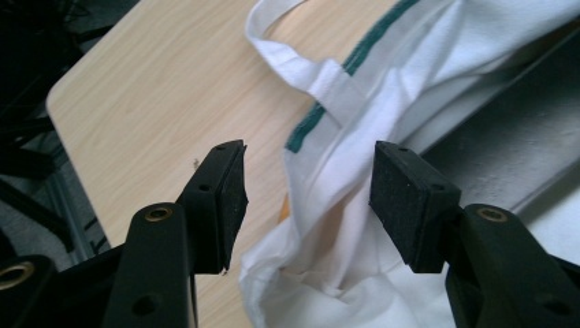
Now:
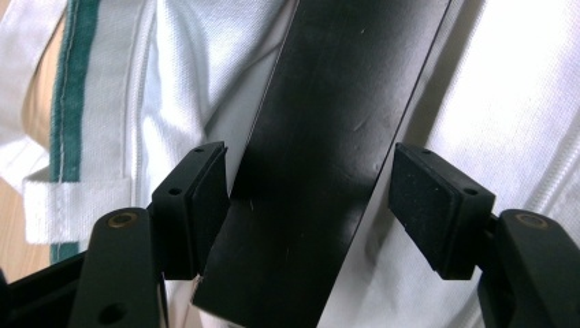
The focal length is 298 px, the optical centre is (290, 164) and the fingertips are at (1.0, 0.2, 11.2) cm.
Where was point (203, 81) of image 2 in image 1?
[438, 66]
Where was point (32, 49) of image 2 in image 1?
out of view
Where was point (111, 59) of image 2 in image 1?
[408, 21]
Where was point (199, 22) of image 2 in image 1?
[461, 29]
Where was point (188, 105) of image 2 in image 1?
[420, 75]
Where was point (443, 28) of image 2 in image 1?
out of view
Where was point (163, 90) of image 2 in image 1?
[412, 57]
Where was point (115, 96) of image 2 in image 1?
[393, 43]
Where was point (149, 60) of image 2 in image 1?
[418, 35]
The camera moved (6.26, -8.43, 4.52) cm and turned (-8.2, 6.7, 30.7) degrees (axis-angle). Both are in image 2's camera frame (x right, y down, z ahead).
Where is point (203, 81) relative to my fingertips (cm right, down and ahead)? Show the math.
In image 1: (438, 66)
Lens distortion: small
Corrected for the turn = (438, 66) rotated by (8.2, -6.7, -30.7) degrees = (324, -34)
Parallax in x = 324 - 203 = 121 px
Pixels from centre = 324 - 290 = 34 px
Depth = (focal length * move right - pixels from centre * move ahead) / parallax = (298 * 6.26 - 34 * 4.52) / 121 = (1865.48 - 153.68) / 121 = 1711.8 / 121 = 14.1 cm
Right of the camera = (x - centre x) * depth / focal length = (203 - 290) * 14.1 / 298 = -4.1 cm
Down from the camera = (y - centre y) * depth / focal length = (81 - 164) * 14.1 / 298 = -3.9 cm
From the fingertips = (right, down, depth) - fingertips = (-4.1, -3.9, 14.1) - (1.0, 0.2, 11.2) = (-5.1, -4.1, 2.9) cm
If I closed now, would that point be between the fingertips? no
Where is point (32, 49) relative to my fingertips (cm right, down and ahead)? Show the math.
In image 1: out of view, so can't triangulate
Depth ~ 19.9 cm
Right of the camera ~ -17.4 cm
Down from the camera ~ -7.7 cm
From the fingertips = (right, down, depth) - fingertips = (-17.4, -7.7, 19.9) - (1.0, 0.2, 11.2) = (-18.4, -7.9, 8.7) cm
If I closed now, would that point be between the fingertips? no
